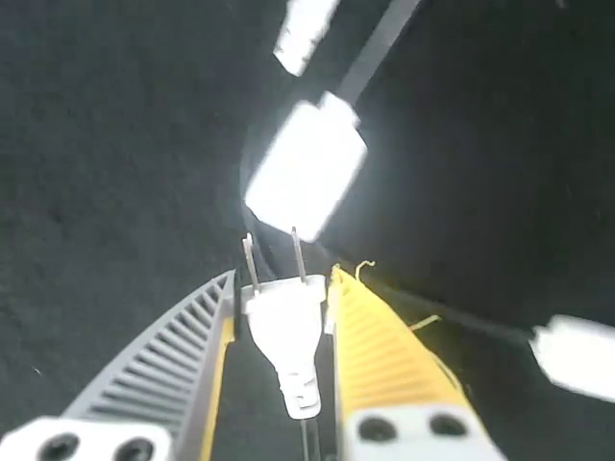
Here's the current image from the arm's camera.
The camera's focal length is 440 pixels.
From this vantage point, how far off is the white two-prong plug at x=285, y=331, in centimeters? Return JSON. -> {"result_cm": 14.1}
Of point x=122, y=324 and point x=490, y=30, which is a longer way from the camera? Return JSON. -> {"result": "point x=122, y=324"}
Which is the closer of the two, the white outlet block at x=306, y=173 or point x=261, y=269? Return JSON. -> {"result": "white outlet block at x=306, y=173"}
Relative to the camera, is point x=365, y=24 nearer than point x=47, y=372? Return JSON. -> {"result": true}
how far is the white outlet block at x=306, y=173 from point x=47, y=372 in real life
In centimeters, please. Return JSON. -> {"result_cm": 17.5}
